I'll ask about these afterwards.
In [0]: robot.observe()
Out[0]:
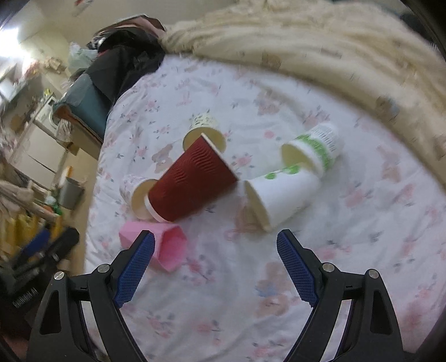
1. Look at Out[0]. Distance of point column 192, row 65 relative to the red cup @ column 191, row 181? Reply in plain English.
Straight-line distance, the red cup @ column 191, row 181 to point column 192, row 65: 51.5 centimeters.
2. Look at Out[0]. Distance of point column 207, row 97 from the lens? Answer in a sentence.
The distance from the camera to point column 207, row 97 is 40.2 centimeters.
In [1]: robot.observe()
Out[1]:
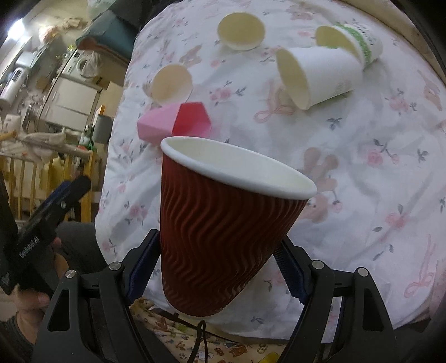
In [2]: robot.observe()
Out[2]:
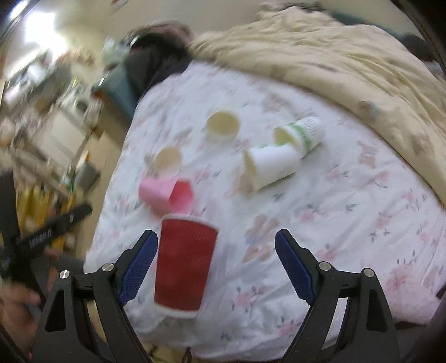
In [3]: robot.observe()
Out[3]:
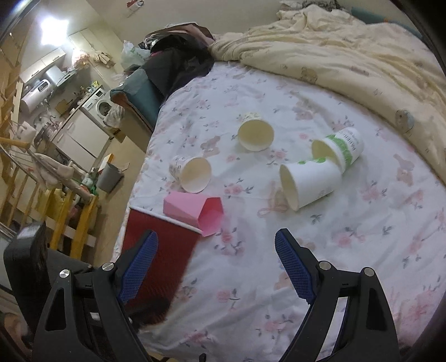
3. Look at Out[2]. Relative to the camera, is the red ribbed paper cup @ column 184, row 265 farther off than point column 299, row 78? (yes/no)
No.
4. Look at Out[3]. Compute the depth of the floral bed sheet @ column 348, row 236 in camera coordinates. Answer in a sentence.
The floral bed sheet @ column 348, row 236 sits 18.2 centimeters from the camera.
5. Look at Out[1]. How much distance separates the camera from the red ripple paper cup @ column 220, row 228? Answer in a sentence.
The estimated depth of the red ripple paper cup @ column 220, row 228 from the camera is 6.7 centimeters.
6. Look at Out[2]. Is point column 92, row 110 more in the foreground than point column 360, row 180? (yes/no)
No.
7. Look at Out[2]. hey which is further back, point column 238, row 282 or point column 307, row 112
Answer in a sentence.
Of point column 238, row 282 and point column 307, row 112, the camera is farther from point column 307, row 112.
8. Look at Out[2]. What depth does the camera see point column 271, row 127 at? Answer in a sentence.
From the lens, point column 271, row 127 is about 35.6 centimeters away.
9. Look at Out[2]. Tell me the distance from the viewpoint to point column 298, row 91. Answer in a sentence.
The camera sees point column 298, row 91 at a depth of 36.8 centimeters.
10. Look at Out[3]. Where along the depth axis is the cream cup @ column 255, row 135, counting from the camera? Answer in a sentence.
The photo places the cream cup @ column 255, row 135 at a depth of 31.4 centimeters.
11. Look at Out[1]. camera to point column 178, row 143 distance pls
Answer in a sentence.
The distance from the camera to point column 178, row 143 is 10.8 centimeters.
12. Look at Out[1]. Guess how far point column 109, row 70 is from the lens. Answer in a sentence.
Point column 109, row 70 sits 60.1 centimeters from the camera.
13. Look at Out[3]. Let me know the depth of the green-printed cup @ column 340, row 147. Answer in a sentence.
The estimated depth of the green-printed cup @ column 340, row 147 from the camera is 19.7 centimeters.
